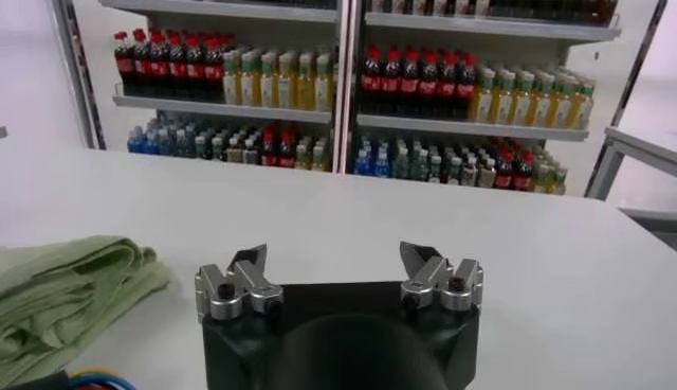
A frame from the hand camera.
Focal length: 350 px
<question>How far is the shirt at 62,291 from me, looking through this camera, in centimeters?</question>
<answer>28.5 centimeters.</answer>
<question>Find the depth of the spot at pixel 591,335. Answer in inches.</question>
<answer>12.3 inches.</answer>
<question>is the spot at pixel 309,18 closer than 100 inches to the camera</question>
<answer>Yes.</answer>
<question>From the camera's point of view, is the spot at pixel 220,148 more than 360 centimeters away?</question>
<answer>No.</answer>
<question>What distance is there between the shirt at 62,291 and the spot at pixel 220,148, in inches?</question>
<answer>49.7 inches.</answer>
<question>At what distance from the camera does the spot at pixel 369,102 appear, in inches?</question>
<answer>54.2 inches.</answer>
